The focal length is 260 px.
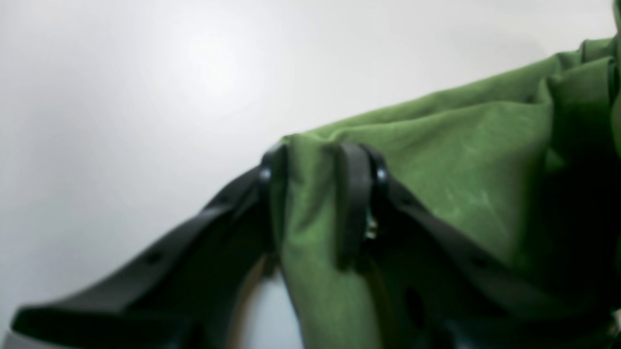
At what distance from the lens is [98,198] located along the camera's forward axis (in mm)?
126

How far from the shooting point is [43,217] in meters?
0.12

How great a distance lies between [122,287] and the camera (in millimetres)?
52

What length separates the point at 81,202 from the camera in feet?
0.41
